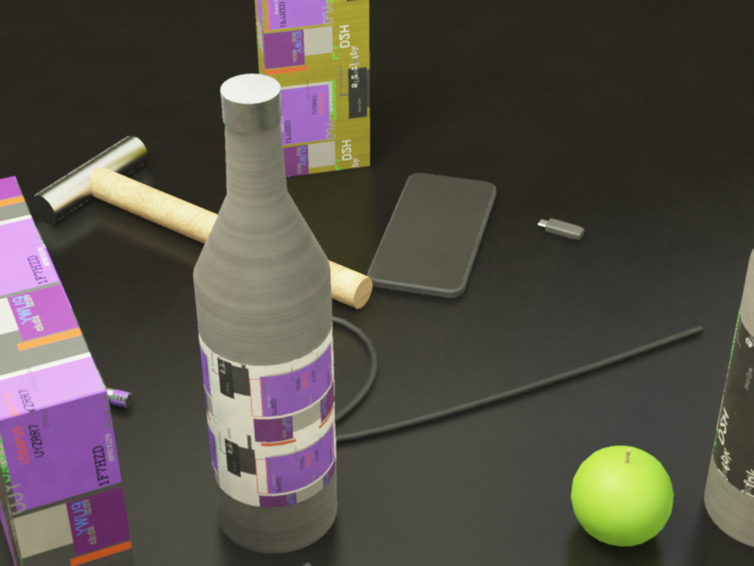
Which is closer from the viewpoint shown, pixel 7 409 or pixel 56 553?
pixel 7 409

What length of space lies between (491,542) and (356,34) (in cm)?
45.4

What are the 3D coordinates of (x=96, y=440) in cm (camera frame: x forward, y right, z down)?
(71.6, -14.2, 7.9)

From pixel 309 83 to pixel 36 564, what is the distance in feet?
1.728

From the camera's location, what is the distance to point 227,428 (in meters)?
0.814

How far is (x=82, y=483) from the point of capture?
2.392 ft

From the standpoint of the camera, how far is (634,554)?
86.6 centimetres

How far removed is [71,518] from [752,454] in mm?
391

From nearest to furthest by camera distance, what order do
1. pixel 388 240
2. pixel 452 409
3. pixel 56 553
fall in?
pixel 56 553, pixel 452 409, pixel 388 240

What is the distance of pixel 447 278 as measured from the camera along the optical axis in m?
1.076

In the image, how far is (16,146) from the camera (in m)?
1.244

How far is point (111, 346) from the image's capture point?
3.364 ft

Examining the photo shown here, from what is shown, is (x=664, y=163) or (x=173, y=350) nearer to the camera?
(x=173, y=350)

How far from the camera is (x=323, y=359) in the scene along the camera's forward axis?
799mm

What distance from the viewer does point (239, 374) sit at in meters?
0.783

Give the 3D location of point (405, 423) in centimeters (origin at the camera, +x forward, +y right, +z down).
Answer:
(95.3, 1.9, 9.4)

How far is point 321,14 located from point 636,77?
363 mm
